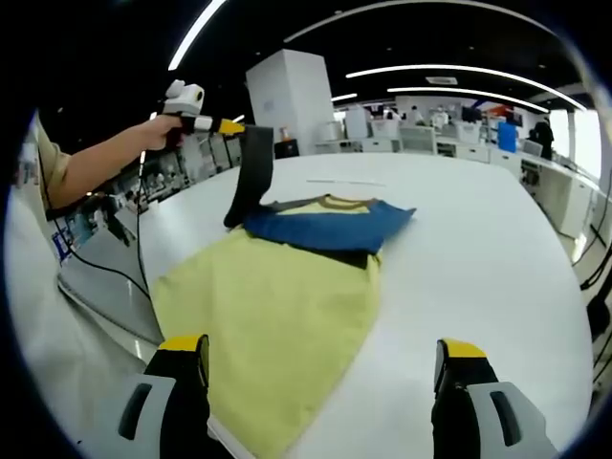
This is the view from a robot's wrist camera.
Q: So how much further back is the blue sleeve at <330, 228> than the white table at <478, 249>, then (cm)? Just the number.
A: 10.7
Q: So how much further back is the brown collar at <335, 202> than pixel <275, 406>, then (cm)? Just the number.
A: 31.8
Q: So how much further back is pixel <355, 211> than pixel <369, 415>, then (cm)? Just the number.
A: 27.0
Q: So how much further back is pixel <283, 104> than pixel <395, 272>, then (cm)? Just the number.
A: 254.0
